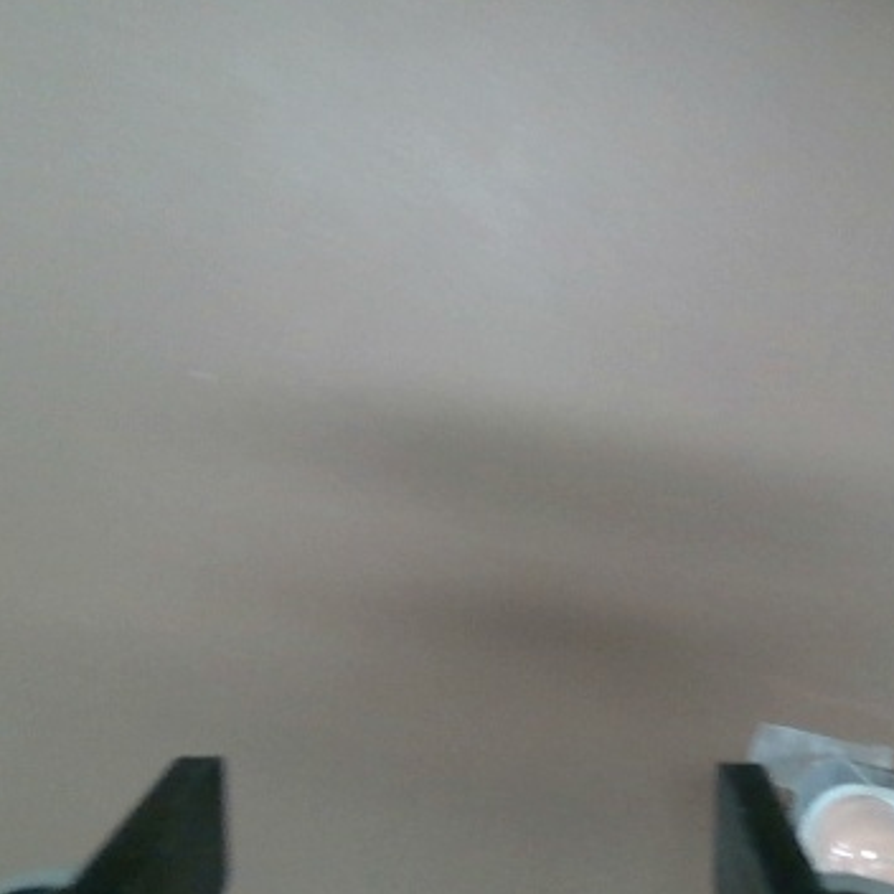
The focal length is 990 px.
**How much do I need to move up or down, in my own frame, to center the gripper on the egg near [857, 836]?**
Down: 15.1 cm

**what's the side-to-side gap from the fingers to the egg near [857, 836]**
Right: 15.7 cm

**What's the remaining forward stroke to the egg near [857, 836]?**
27.0 cm

